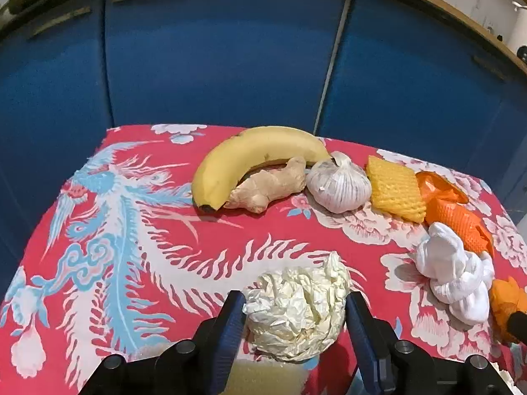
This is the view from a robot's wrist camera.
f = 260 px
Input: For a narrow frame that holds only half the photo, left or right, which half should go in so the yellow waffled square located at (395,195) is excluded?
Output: left
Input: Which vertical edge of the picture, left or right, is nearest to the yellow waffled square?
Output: right
